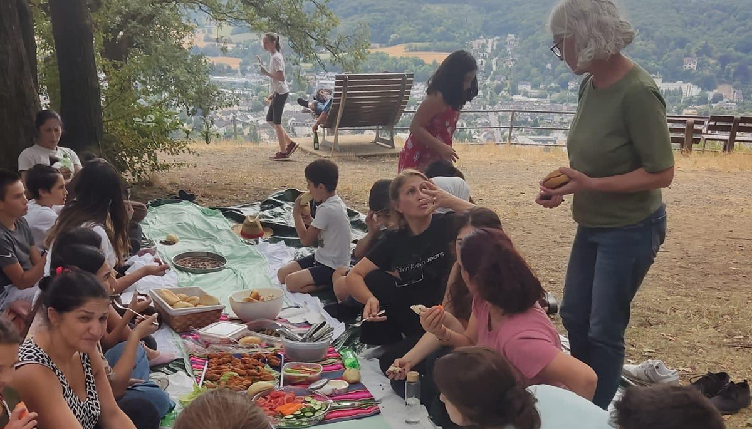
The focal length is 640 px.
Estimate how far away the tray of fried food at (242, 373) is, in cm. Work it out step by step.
Endpoints: (204, 371), (280, 371)
Real size ~ 37.6 cm
Size in the image = 280 - 204 = 76 px
Distance from the camera = focal length * real size / size in the image = 640 * 37.6 / 76 = 316.6 cm
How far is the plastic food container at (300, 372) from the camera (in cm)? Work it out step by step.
Endpoints: (282, 372), (322, 371)
Real size ~ 19.6 cm
Size in the image = sqrt((322 - 282)**2 + (372 - 371)**2) = 40 px
Distance from the camera = focal length * real size / size in the image = 640 * 19.6 / 40 = 313.6 cm
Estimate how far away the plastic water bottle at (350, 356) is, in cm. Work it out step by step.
Endpoints: (345, 347), (353, 368)
Real size ~ 12.0 cm
Size in the image = sqrt((353 - 345)**2 + (368 - 347)**2) = 22 px
Distance from the camera = focal length * real size / size in the image = 640 * 12.0 / 22 = 349.1 cm
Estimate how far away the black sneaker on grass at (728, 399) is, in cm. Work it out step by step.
Endpoints: (713, 404), (749, 386)
Real size ~ 19.5 cm
Size in the image = sqrt((749 - 713)**2 + (404 - 386)**2) = 40 px
Distance from the camera = focal length * real size / size in the image = 640 * 19.5 / 40 = 312.0 cm
